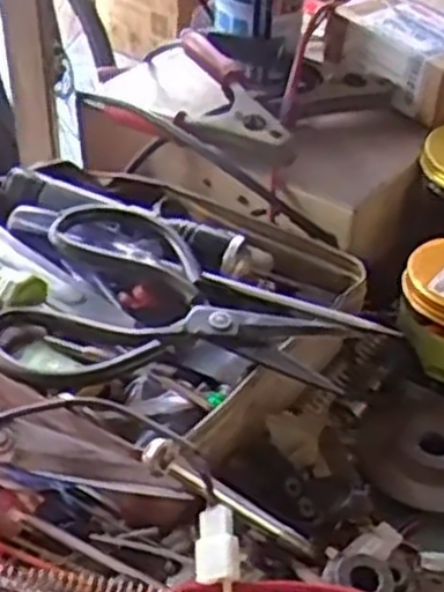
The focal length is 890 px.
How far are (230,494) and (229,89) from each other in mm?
301

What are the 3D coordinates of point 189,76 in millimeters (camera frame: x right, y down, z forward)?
(-23, -157, 660)

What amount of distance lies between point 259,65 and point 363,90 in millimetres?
80

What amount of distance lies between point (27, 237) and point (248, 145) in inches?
5.86

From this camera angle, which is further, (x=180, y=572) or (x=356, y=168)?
(x=356, y=168)

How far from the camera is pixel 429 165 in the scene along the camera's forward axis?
59.4 cm

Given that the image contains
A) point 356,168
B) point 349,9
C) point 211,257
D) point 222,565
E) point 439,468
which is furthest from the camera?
point 349,9

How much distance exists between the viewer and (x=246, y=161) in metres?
0.585

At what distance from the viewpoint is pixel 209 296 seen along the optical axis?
0.475m

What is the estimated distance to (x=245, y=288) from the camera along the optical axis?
49.1 centimetres

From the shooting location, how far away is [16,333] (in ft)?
1.518

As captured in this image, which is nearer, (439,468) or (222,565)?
(222,565)

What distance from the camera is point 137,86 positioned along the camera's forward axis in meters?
0.741

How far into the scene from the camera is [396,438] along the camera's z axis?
483 mm

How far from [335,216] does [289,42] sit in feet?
0.558

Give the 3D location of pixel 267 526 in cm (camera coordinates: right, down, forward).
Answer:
(2.1, 10.7, 40.7)

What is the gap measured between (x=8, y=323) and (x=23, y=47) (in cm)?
23.9

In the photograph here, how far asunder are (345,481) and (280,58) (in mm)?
338

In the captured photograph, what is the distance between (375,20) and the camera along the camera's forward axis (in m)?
0.676

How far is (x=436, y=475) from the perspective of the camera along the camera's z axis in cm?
45.5

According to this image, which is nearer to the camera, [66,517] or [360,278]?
[66,517]

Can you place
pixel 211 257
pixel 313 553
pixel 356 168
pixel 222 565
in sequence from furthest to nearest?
pixel 356 168
pixel 211 257
pixel 313 553
pixel 222 565

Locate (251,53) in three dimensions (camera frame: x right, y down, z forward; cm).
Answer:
(2.2, -17.5, 66.1)
